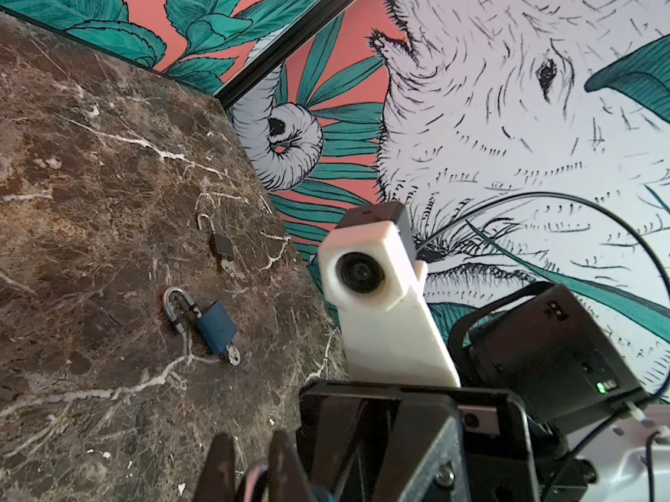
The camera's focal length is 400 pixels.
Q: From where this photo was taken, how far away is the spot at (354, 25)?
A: About 75.0 cm.
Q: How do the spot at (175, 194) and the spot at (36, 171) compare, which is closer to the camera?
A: The spot at (36, 171) is the nearer one.
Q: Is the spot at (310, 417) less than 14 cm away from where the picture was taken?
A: no
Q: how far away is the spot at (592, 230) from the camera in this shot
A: Looks like 70.9 cm.
